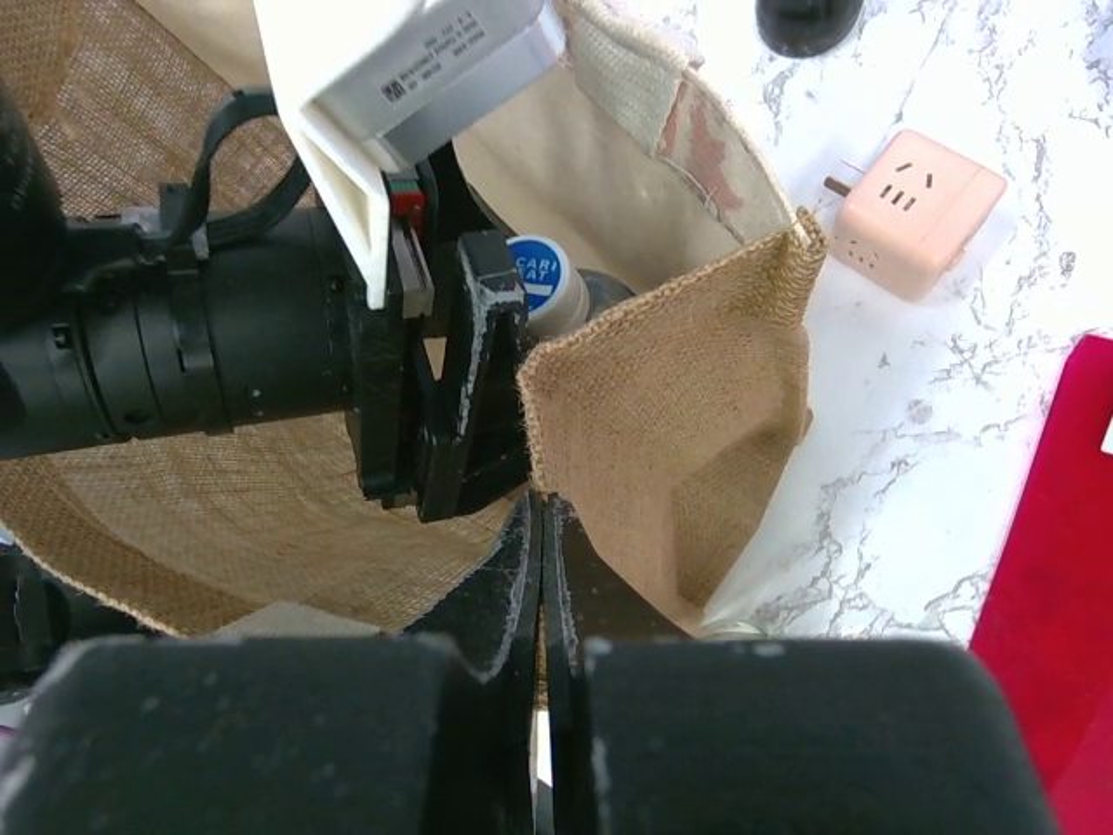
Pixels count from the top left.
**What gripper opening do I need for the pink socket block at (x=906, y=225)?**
I'd put it at 5.7 centimeters.

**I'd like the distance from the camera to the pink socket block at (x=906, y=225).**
Looks like 32.3 centimeters.

